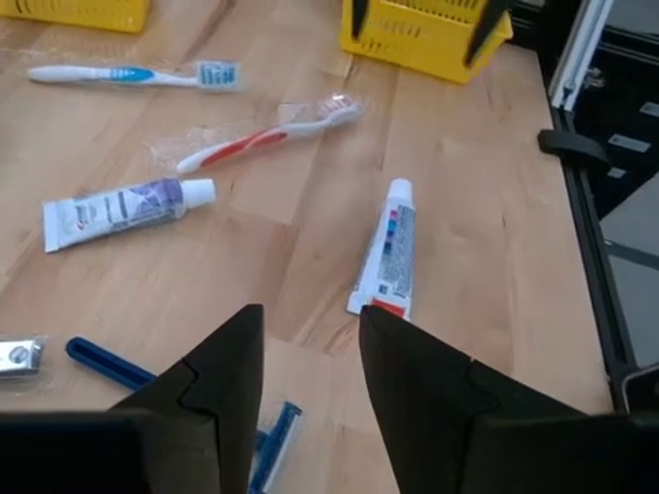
Operator: Answer true or false: the white toothpaste tube at [83, 218] is to the right of the blue-white toothbrush at [217, 77].
Robot: false
Operator: If someone said the white toothpaste tube at [83, 218] is to the right of the blue-white toothbrush at [217, 77] in this photo, would they be right?
Robot: no
